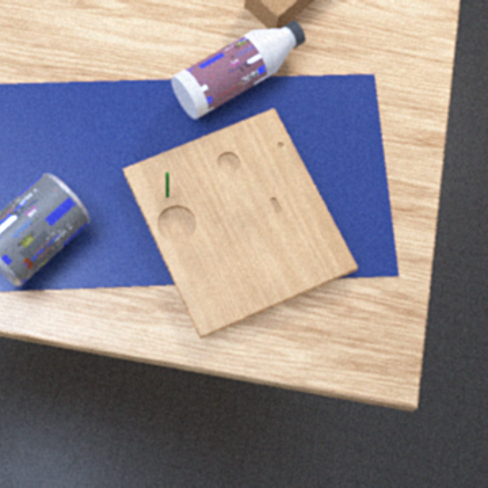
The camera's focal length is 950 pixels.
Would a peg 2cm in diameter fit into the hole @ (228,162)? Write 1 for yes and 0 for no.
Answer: 1
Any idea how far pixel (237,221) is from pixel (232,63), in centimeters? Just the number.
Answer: 18
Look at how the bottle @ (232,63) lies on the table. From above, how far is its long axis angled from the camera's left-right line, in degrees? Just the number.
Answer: 35
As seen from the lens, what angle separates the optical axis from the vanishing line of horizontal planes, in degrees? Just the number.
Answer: 71
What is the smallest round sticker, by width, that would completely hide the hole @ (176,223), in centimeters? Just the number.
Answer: 4
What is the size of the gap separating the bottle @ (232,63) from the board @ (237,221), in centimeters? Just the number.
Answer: 2
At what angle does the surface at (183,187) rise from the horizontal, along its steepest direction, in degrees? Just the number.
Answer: 0
